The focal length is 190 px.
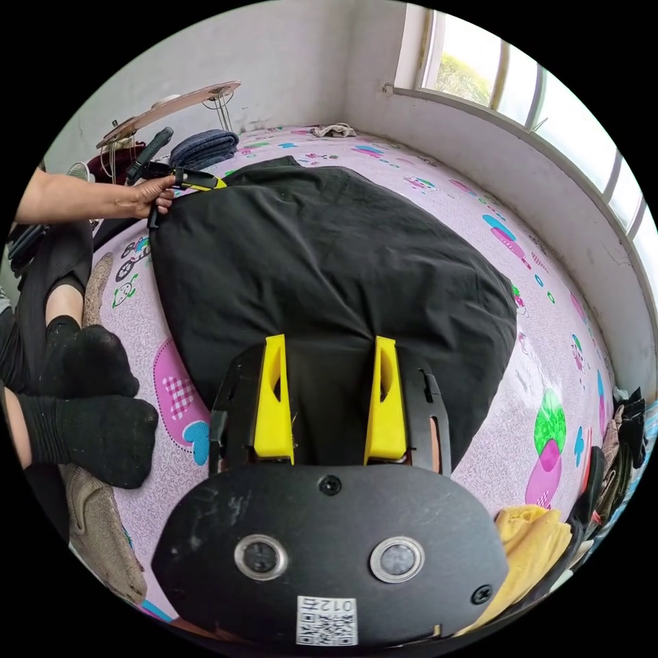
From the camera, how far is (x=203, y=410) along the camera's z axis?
0.631ft

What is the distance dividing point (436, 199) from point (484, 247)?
278 millimetres

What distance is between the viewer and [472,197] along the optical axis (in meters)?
0.68

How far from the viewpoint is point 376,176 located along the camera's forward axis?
0.59 meters

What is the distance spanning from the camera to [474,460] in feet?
0.65

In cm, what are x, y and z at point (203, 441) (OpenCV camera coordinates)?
(-14.5, 12.2, 17.8)

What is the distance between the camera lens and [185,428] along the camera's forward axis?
18.1 centimetres

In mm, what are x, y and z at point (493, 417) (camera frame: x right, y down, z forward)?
(269, 132, 227)

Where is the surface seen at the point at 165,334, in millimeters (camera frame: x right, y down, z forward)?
(-238, -3, 225)

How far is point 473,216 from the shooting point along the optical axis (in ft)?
1.77

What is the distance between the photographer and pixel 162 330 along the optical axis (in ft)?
0.74

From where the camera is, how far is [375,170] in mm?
631

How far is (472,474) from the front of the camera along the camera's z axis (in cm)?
18.9

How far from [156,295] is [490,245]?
882mm
